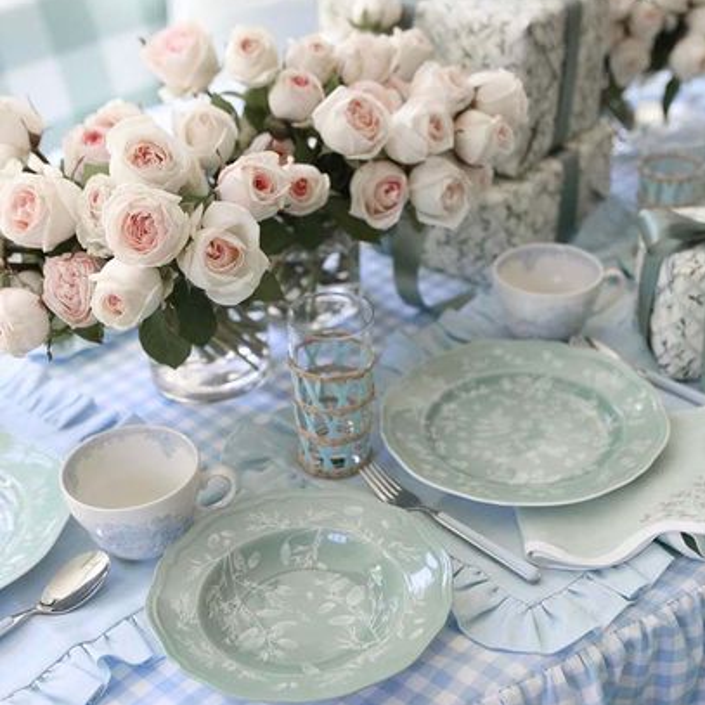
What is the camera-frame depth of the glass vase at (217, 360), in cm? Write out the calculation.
Edges: (159, 389), (267, 313)
Real size across the view ≈ 14.0 cm
Size in pixels = √((267 - 159)² + (389 - 313)²) = 132 px
Focal length ≈ 1110 px
Distance from the camera = focal length · real size / size in pixels = 1110 · 14.0 / 132 = 117.7 cm
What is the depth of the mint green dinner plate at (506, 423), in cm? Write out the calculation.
Edges: (378, 421), (670, 421)
Real size across the view ≈ 28.5 cm
Size in pixels = 670 - 378 = 292 px
Distance from the camera = focal length · real size / size in pixels = 1110 · 28.5 / 292 = 108.3 cm
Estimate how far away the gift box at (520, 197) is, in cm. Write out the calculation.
Edges: (422, 263), (614, 149)
Real size across the view ≈ 27.5 cm
Size in pixels = √((614 - 422)² + (263 - 149)²) = 223 px
Distance from the camera = focal length · real size / size in pixels = 1110 · 27.5 / 223 = 136.9 cm
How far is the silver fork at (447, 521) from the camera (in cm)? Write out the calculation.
Edges: (361, 469), (535, 583)
Real size across the view ≈ 18.3 cm
Size in pixels = √((535 - 361)² + (583 - 469)²) = 208 px
Distance from the camera = focal length · real size / size in pixels = 1110 · 18.3 / 208 = 97.7 cm
